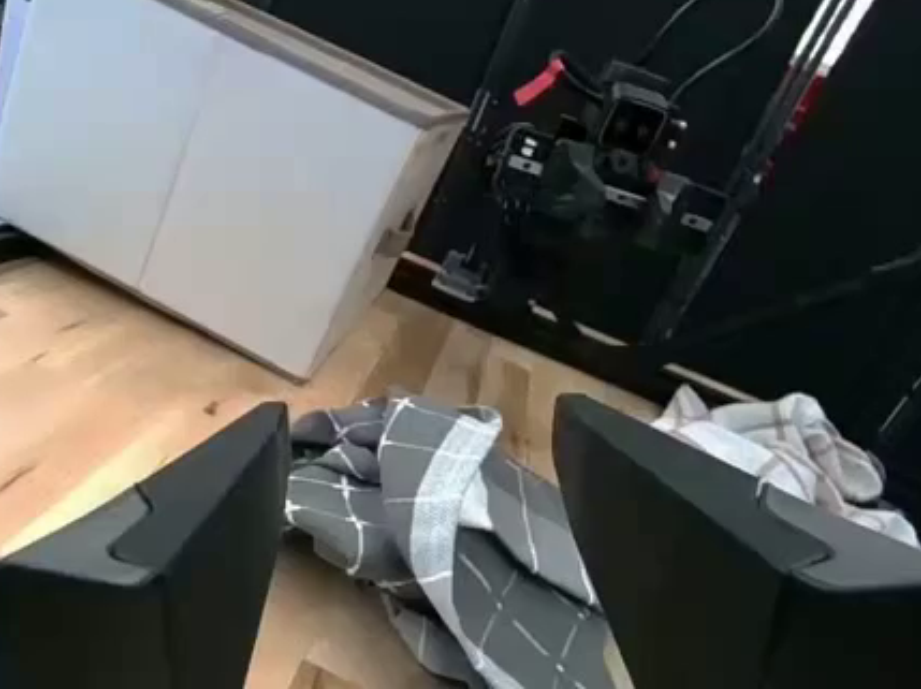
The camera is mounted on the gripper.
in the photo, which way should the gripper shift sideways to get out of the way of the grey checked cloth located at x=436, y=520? Left.
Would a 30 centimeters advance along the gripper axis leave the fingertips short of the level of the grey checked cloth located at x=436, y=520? No.
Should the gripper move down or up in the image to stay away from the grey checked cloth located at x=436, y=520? Up.
